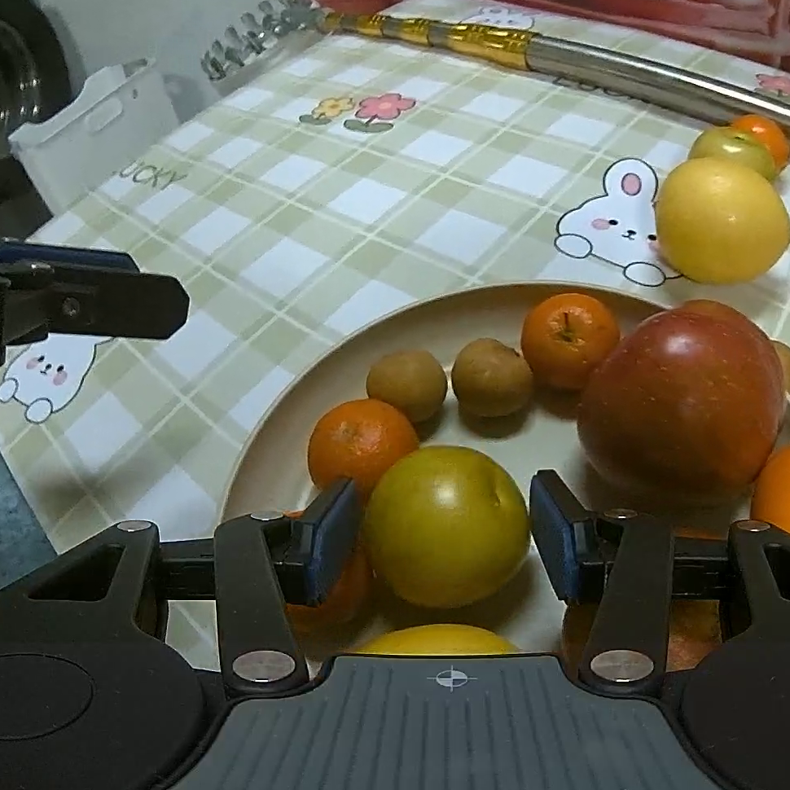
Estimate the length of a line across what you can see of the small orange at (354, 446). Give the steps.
Actual size: about 3.7 cm
Edge pixels: (316, 485), (394, 408)
Size in the image = sqrt((394 - 316)^2 + (485 - 408)^2) = 110 px
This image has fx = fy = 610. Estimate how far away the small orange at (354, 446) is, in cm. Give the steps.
Depth = focal length * actual size / size in the image = 610 * 3.7 / 110 = 20.5 cm
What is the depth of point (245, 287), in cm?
30.1
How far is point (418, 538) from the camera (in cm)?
13.5
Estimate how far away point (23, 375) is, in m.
0.285
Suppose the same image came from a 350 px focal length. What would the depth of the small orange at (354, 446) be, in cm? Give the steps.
Depth = focal length * actual size / size in the image = 350 * 3.7 / 110 = 11.8 cm
